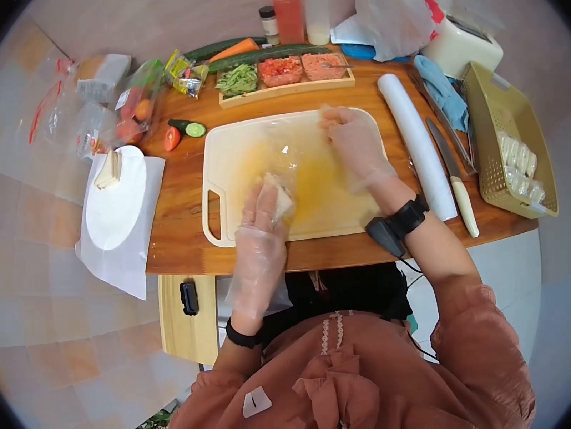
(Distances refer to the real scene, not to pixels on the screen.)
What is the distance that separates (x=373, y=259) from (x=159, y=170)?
43.7 centimetres

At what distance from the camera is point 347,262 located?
33.2 cm

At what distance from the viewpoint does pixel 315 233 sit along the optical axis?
0.341 metres

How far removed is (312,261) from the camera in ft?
1.110

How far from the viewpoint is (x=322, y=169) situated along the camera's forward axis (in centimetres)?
35.6

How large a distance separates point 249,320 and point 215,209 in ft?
0.651

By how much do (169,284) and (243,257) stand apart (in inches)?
21.24

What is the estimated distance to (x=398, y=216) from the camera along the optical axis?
28.2 cm

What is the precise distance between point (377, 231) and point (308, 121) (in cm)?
22.5

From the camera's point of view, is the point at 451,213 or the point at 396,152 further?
the point at 396,152

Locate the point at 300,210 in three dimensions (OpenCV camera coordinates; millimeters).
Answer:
(24, -7, 348)

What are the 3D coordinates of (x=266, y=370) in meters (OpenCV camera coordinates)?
(-0.025, 0.195, 0.226)

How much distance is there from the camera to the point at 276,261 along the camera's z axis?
29.0 centimetres

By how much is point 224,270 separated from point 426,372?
0.328 meters

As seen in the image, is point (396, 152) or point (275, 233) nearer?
point (275, 233)

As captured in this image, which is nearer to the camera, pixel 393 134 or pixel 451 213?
pixel 451 213

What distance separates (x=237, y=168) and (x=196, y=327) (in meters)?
0.552

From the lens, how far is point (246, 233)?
28.4 centimetres

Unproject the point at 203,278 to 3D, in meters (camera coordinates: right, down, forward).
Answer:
(-0.262, 0.205, 0.652)

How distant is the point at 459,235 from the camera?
312 millimetres

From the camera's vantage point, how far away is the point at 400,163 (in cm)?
34.5
